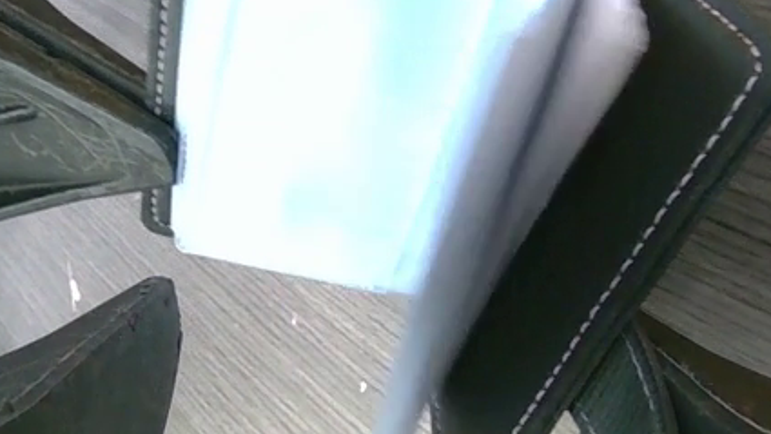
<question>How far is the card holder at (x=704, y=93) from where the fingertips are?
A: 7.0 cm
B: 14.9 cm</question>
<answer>A</answer>
